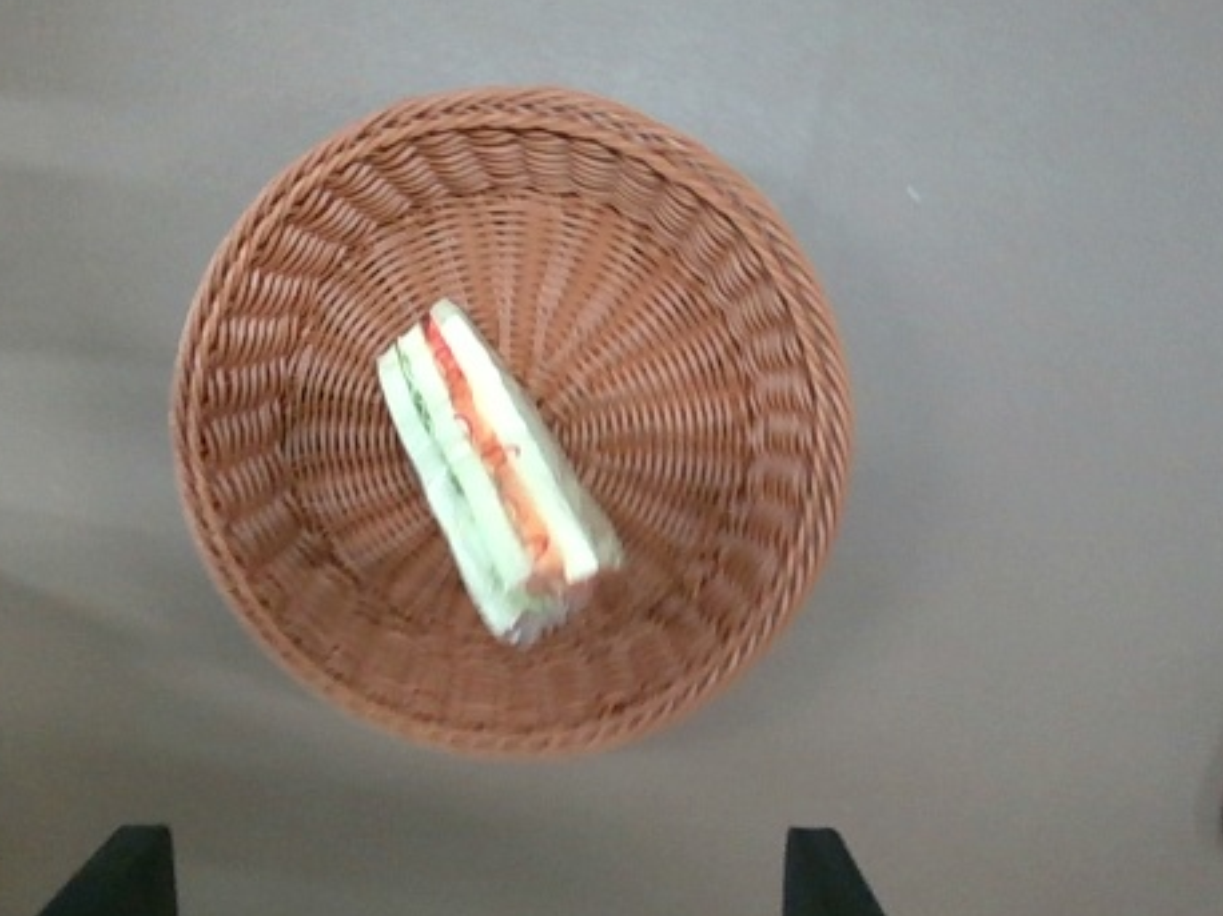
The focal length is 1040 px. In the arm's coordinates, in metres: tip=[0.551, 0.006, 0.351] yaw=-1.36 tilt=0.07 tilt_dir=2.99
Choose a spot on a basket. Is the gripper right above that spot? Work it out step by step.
Basket: at (626, 271)
Going straight down, the gripper lands at: (545, 502)
Gap right in the picture: about 0.034 m
Gap up in the picture: about 0.086 m
Picture right, in the arm's axes = (cos(yaw), sin(yaw)) = (cos(-1.36), sin(-1.36)) = (0.209, -0.978)
Picture up, in the arm's axes = (-sin(yaw), cos(yaw)) = (0.978, 0.209)
Move = gap right * picture right + gap up * picture up = 0.034 * (0.209, -0.978) + 0.086 * (0.978, 0.209) = (0.091, -0.015) m
New position = tip + move = (0.551, 0.006) + (0.091, -0.015) = (0.642, -0.009) m
Distance to move = sqrt(0.091^2 + (-0.015)^2) = 0.092 m
Lined up (within 0.02 m)? 0.092 >= 0.02, so no
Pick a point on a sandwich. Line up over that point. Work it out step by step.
Sandwich: at (532, 543)
Going straight down, the gripper lands at: (545, 502)
Gap right in the picture: about -0.005 m
Gap up in the picture: about -0.013 m
Picture right, in the arm's axes = (cos(yaw), sin(yaw)) = (cos(-1.36), sin(-1.36)) = (0.209, -0.978)
Picture up, in the arm's axes = (-sin(yaw), cos(yaw)) = (0.978, 0.209)
Move = gap right * picture right + gap up * picture up = -0.005 * (0.209, -0.978) + (-0.013) * (0.978, 0.209) = (-0.014, 0.002) m
New position = tip + move = (0.551, 0.006) + (-0.014, 0.002) = (0.537, 0.008) m
Distance to move = sqrt((-0.014)^2 + 0.002^2) = 0.014 m
Lined up before moving (within 0.02 m)? 0.014 < 0.02, so yes
